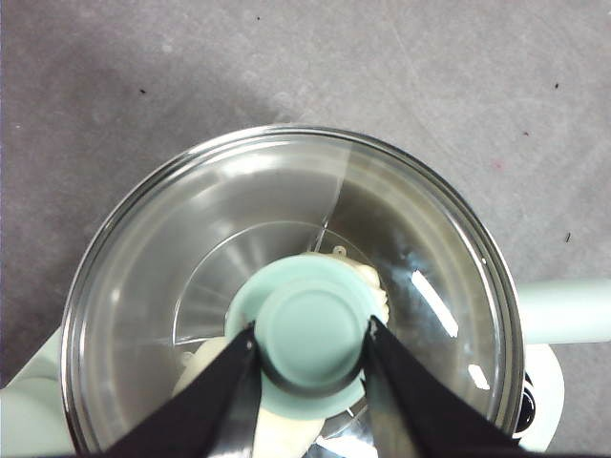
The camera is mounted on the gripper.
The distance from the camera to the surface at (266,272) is 0.13 m.
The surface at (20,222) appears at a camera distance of 0.29 m.
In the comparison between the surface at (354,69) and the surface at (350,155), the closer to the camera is the surface at (350,155).
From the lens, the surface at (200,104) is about 0.32 m away.
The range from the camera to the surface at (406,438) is 0.08 m.
